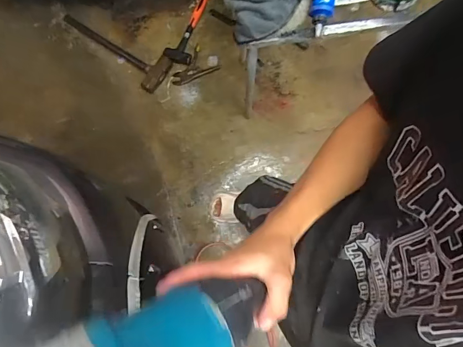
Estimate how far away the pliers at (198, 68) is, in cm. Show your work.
Edges: (171, 81), (219, 60)
True span across the line of sight ≈ 22.5 cm
Span in pixels = √((219 - 171)² + (81 - 60)²) = 52 px
Focal length ≈ 350 px
Distance from the camera = focal length × true span / span in pixels = 350 × 22.5 / 52 = 151.4 cm
